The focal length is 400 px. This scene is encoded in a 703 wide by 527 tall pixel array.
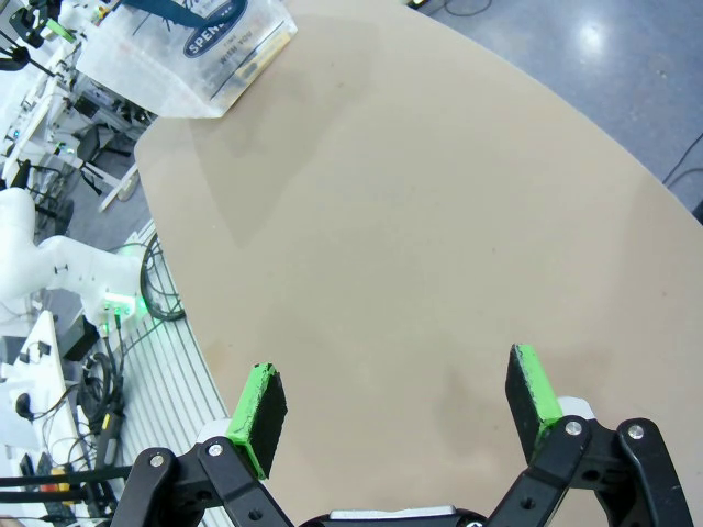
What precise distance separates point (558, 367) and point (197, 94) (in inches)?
25.55

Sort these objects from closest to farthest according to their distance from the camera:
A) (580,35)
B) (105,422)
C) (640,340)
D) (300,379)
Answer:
(640,340) → (300,379) → (105,422) → (580,35)

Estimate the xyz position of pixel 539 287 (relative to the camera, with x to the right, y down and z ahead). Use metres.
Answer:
(0.188, 0.018, 0.384)

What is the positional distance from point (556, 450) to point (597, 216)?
383mm

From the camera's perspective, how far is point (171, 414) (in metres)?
0.609

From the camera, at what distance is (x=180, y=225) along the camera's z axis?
0.614 m

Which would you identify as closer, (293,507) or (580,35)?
(293,507)

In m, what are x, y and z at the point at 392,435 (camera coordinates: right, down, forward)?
(0.036, 0.171, 0.389)

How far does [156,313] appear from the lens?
68.7cm

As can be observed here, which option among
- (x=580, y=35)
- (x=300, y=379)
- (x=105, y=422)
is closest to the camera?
(x=300, y=379)

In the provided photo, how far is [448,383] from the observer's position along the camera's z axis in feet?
1.271

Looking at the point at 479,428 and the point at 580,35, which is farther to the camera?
the point at 580,35

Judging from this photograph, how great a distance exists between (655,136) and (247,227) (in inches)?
60.78

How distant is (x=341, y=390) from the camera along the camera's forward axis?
425 millimetres

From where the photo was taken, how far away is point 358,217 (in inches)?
19.30

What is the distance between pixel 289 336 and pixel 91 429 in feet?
1.660

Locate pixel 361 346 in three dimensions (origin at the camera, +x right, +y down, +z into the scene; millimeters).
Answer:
(5, 85, 435)

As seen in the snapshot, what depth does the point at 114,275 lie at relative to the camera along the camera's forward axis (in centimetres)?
68.9

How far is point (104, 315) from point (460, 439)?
0.704 metres

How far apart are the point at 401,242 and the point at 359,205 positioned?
7.7cm

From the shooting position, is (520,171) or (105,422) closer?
(520,171)

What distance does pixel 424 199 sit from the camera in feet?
1.529

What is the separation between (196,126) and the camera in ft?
2.289
